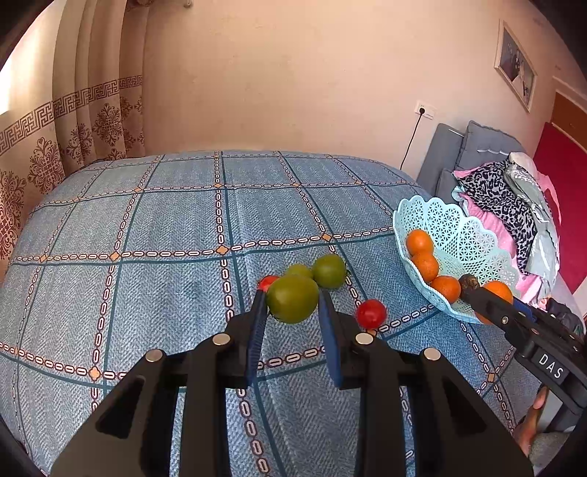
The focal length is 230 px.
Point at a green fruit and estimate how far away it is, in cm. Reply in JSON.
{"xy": [292, 297], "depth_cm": 11.7}
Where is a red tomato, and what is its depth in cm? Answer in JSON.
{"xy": [371, 313], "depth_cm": 18.7}
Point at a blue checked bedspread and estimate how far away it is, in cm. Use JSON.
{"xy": [139, 255], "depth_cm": 20.2}
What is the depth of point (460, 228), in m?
0.291
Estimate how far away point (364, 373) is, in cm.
6.5
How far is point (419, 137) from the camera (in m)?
1.194
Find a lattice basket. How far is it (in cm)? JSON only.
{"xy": [465, 247], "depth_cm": 28.2}
